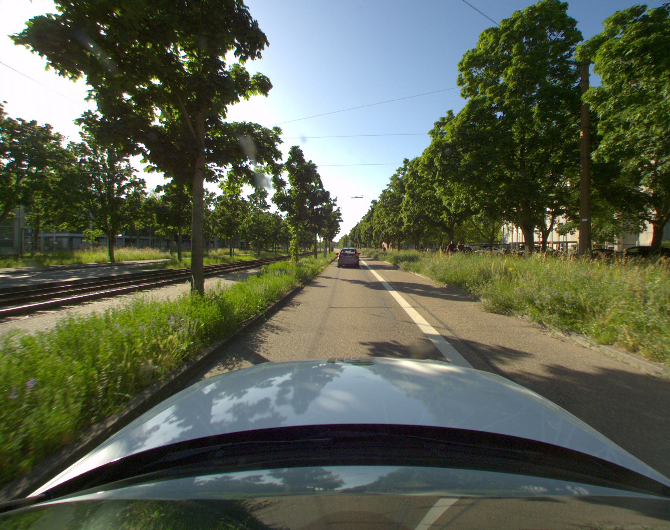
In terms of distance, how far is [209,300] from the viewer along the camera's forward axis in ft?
18.6

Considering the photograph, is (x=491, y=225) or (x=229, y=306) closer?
(x=229, y=306)

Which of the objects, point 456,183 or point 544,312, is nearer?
point 544,312

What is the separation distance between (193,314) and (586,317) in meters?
6.43

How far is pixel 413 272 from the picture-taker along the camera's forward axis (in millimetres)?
16613

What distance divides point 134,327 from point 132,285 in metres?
12.0

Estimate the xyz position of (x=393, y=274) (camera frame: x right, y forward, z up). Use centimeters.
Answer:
(324, 1586, -51)

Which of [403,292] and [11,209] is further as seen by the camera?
[11,209]

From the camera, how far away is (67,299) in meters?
9.40

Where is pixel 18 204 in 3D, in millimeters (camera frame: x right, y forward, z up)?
(-24102, 23252, 4638)

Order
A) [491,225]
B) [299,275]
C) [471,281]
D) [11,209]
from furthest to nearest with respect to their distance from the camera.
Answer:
[491,225] > [11,209] > [299,275] > [471,281]

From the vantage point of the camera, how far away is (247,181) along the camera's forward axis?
30.9 ft

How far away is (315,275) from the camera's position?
15.9 m

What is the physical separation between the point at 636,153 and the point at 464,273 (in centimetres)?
743

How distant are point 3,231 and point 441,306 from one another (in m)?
48.7

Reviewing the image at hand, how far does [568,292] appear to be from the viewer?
231 inches

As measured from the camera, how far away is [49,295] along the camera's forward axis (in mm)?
10443

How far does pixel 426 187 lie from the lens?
2937cm

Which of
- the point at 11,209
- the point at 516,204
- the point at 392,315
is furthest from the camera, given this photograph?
the point at 11,209

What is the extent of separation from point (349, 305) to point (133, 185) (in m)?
38.0

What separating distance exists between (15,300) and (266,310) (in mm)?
8520

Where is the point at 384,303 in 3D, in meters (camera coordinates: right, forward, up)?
(1.35, 7.94, -1.02)

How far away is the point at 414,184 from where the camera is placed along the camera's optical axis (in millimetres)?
29664
